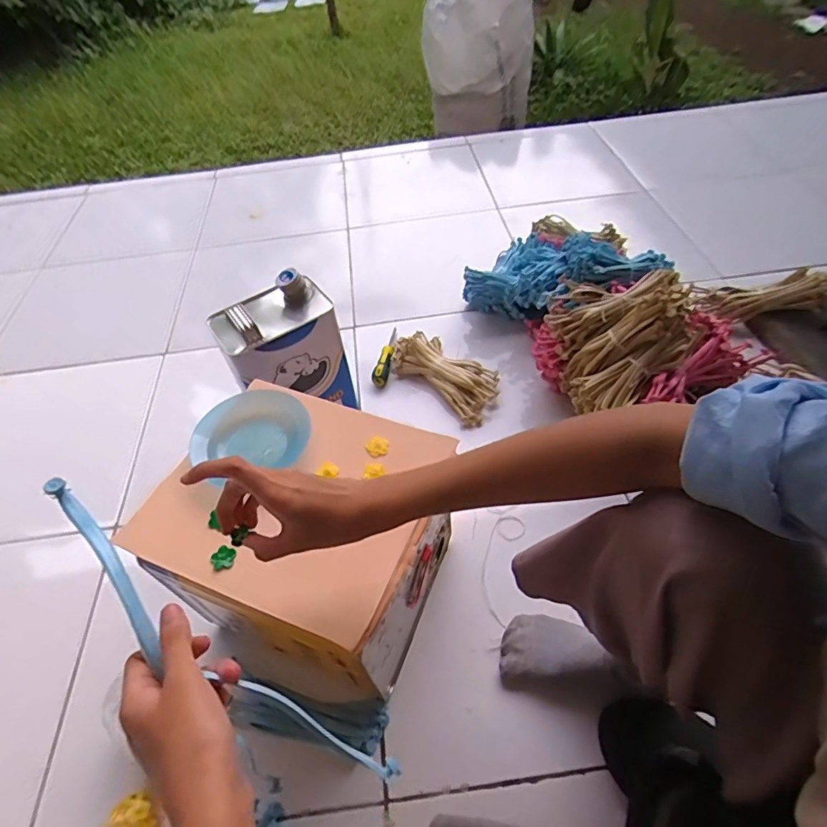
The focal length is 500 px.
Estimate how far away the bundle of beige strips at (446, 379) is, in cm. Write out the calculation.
Opposite edges: (396, 342), (493, 404)
True size: about 21.3 cm
Size in pixels = sqrt((493 - 396)^2 + (404 - 342)^2) = 115 px
Distance = focal length * true size / size in pixels = 500 * 21.3 / 115 = 92.6 cm
